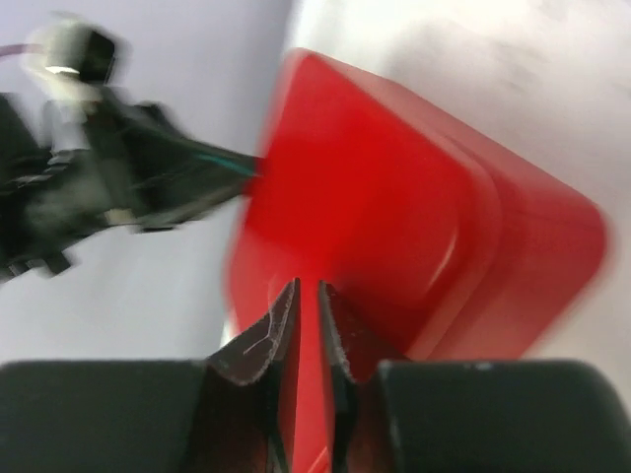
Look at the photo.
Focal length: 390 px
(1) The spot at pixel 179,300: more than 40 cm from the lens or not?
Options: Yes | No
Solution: Yes
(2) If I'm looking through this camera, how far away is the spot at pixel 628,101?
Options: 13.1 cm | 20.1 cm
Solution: 13.1 cm
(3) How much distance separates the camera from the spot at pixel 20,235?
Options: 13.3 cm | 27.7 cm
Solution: 27.7 cm
